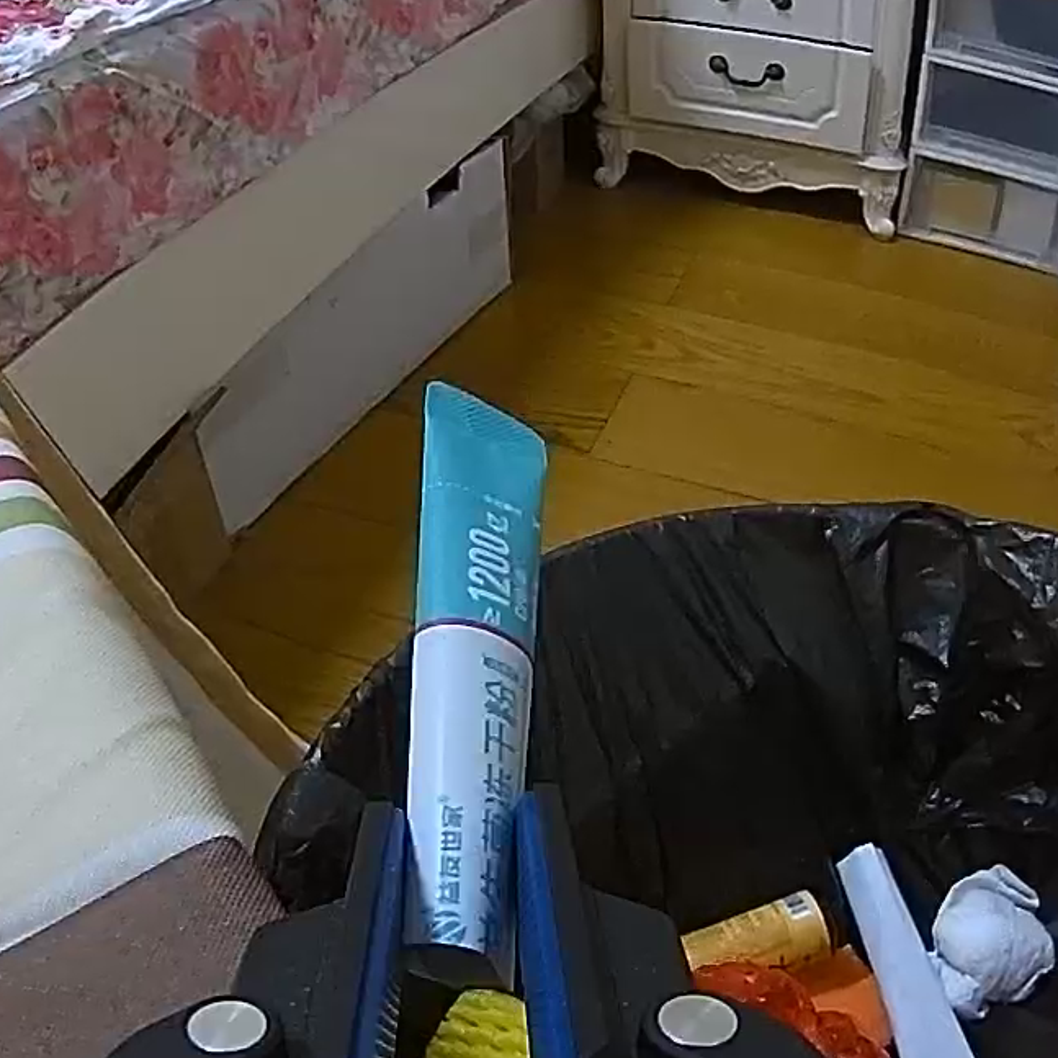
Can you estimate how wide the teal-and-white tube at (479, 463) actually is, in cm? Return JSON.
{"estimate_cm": 1.6}
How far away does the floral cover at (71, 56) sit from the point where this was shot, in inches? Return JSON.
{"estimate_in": 25.0}
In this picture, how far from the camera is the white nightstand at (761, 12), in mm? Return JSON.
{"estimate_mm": 1347}
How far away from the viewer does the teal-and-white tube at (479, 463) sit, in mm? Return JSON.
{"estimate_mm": 155}
